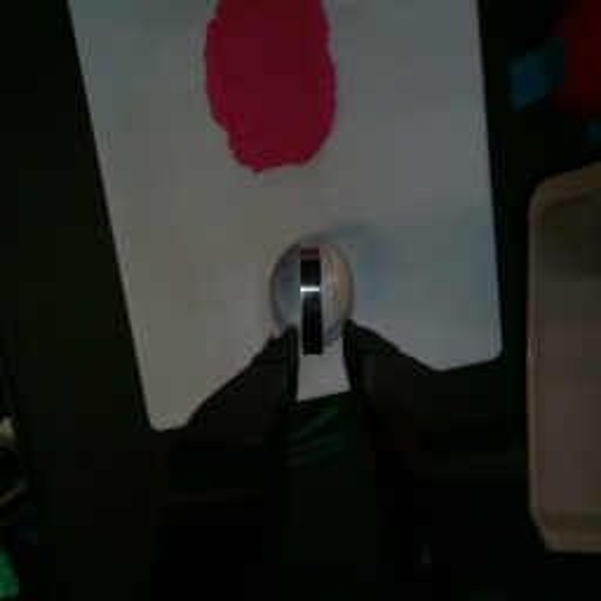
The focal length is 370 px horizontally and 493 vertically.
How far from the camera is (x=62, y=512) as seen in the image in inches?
11.11

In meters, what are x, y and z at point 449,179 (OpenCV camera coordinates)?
(0.104, -0.063, 0.252)

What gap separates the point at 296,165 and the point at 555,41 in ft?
0.569

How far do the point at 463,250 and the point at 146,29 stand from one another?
0.245 m

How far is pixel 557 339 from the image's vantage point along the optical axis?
261 millimetres

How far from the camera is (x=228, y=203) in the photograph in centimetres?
25.6

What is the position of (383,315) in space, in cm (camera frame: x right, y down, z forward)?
(6.1, 0.8, 26.3)

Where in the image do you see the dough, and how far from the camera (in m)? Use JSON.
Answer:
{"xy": [273, 85], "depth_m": 0.246}

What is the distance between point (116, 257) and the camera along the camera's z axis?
10.27 inches

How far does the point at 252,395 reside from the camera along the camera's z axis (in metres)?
0.092

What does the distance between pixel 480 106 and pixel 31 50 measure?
0.305 metres

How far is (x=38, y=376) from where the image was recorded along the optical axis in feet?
0.889

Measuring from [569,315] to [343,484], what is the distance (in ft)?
0.610

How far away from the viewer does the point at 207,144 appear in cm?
25.2

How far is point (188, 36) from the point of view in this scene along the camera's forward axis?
24.5 cm

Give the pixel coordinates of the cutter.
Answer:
[313, 287]
